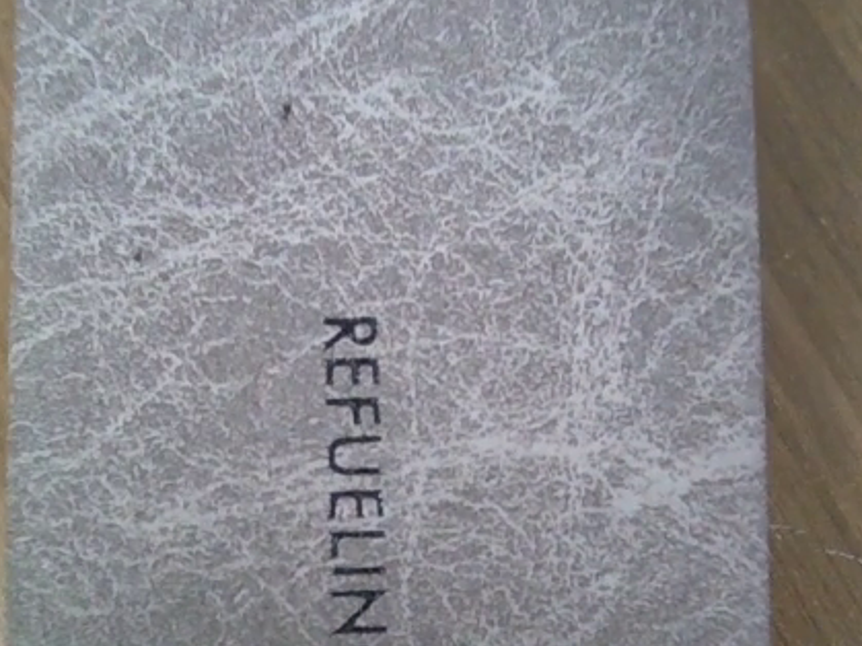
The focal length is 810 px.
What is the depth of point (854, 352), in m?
0.101
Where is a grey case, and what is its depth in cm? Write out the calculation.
Position in the image: (389, 503)
Edge pixels: (11, 440), (762, 440)
Span in pixels = 762 - 11 = 751 px
Actual span ≈ 6.2 cm
Depth = focal length * actual span / span in pixels = 810 * 6.2 / 751 = 6.7 cm
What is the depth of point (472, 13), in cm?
6.8
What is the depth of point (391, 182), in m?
0.067
